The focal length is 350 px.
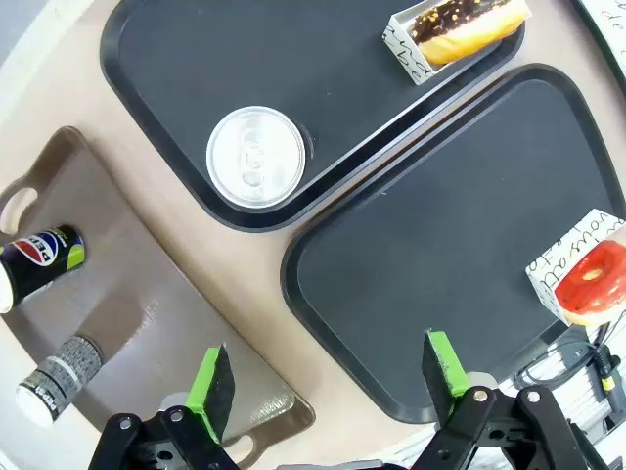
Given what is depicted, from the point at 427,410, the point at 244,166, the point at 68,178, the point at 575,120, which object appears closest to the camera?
the point at 244,166

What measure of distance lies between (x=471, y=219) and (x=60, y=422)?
0.64 meters

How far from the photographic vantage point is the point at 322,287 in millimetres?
315

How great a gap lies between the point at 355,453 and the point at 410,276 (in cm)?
24.1

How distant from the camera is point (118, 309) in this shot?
0.33 metres

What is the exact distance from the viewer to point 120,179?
297 mm

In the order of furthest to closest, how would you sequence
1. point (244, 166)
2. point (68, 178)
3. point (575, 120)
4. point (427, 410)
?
point (427, 410) > point (68, 178) > point (575, 120) > point (244, 166)

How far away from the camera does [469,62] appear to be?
25.5 cm

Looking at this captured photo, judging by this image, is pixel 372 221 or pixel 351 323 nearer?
pixel 372 221

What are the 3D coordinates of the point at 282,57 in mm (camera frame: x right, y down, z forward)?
(-25, -149, 263)

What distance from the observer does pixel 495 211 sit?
289mm

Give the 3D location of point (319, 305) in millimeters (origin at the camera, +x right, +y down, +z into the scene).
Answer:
(6, 61, 321)

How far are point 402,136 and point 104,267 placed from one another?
1.025 feet

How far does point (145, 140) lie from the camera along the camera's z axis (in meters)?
0.29

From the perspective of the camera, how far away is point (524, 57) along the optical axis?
0.819 ft

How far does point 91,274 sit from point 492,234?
1.315 ft

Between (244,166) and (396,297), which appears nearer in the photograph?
(244,166)

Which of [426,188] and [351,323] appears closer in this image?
[426,188]

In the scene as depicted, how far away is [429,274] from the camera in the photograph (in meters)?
0.31

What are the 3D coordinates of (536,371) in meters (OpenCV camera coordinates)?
(0.389, 0.229, 0.500)

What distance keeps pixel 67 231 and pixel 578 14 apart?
56.2 cm

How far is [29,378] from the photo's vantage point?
24.7cm

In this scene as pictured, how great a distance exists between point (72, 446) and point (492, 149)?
72.4 centimetres
